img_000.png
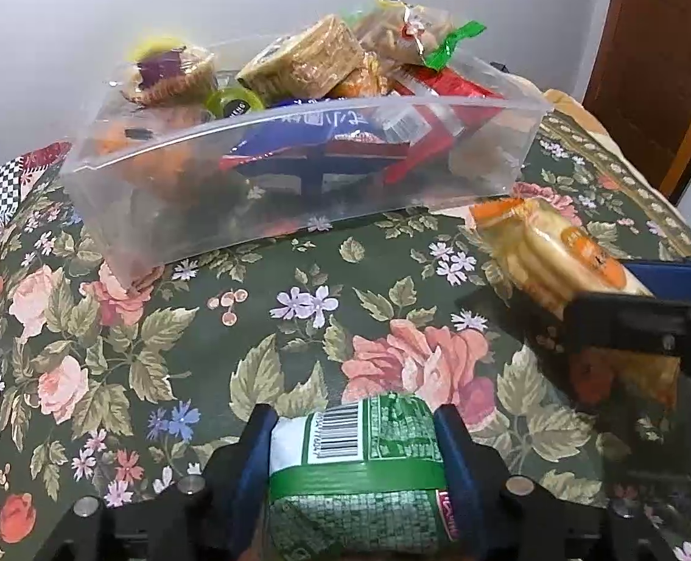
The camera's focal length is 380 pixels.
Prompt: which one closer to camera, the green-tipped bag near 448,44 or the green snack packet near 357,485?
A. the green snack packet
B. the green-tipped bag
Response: A.

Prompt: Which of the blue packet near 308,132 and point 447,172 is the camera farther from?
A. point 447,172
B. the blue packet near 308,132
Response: A.

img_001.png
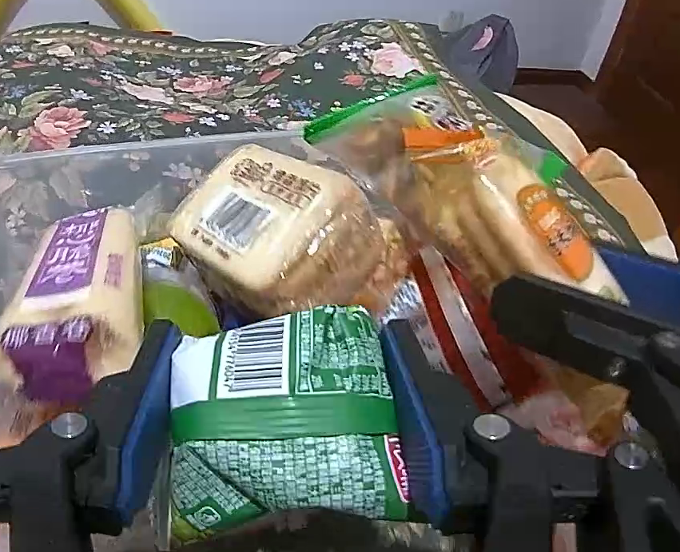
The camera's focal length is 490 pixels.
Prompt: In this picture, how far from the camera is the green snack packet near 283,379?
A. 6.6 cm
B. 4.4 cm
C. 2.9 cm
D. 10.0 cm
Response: D.

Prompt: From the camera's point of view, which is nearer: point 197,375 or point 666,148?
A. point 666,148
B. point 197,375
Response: B.

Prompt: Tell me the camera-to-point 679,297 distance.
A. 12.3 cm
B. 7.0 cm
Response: A.

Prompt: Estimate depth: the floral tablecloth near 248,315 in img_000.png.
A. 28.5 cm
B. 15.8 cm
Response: B.

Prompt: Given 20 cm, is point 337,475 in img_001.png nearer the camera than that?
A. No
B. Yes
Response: B.

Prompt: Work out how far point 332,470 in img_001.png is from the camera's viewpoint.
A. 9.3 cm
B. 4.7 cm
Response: A.

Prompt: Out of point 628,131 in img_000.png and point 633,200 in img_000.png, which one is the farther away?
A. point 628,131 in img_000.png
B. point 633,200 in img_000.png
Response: A.

